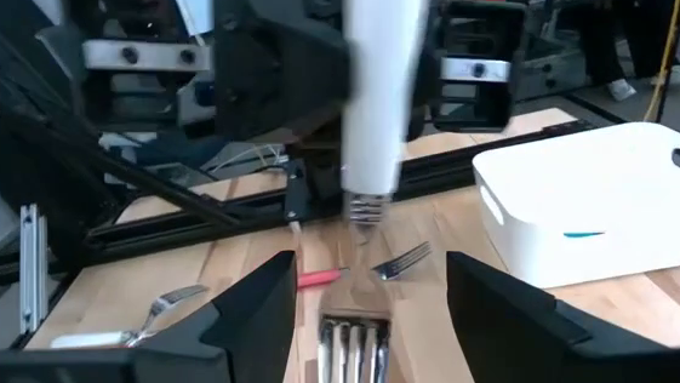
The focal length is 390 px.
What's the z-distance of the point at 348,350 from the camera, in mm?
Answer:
118
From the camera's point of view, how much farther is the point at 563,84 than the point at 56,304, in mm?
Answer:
2519
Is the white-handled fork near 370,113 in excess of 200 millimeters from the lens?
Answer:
no
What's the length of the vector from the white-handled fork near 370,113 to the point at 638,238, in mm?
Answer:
335
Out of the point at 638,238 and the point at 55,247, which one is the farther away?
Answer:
point at 55,247
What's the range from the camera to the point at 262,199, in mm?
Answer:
567
